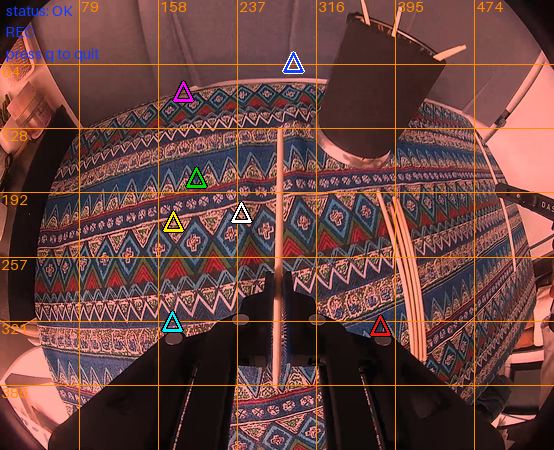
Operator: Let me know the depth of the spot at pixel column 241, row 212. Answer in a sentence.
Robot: That's 20.3 centimeters.
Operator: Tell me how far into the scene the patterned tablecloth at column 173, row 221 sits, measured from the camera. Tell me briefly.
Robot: Estimated at 19.8 centimeters.
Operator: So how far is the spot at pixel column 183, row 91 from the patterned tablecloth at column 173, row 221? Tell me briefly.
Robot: 22.2 centimeters or so.
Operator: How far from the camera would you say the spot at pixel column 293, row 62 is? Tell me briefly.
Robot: Roughly 26.7 centimeters from the viewpoint.
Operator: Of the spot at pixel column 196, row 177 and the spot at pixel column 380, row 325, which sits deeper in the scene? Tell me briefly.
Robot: Probably the spot at pixel column 196, row 177.
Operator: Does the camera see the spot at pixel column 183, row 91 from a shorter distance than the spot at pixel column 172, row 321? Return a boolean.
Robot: false
